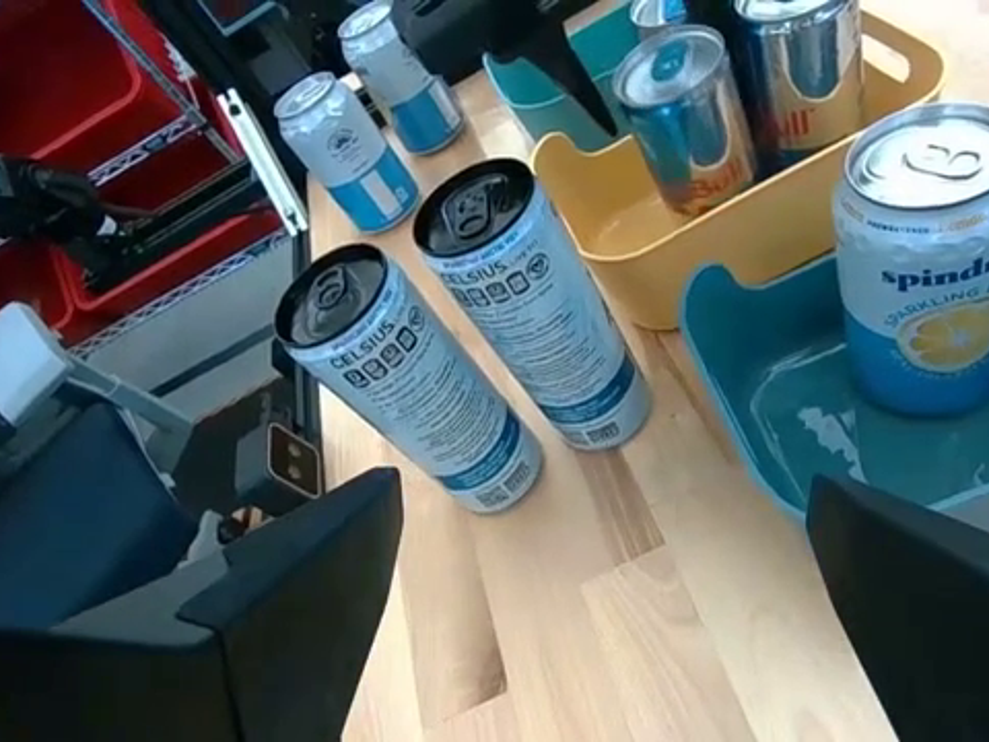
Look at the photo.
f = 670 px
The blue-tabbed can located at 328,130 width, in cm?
6.2 cm
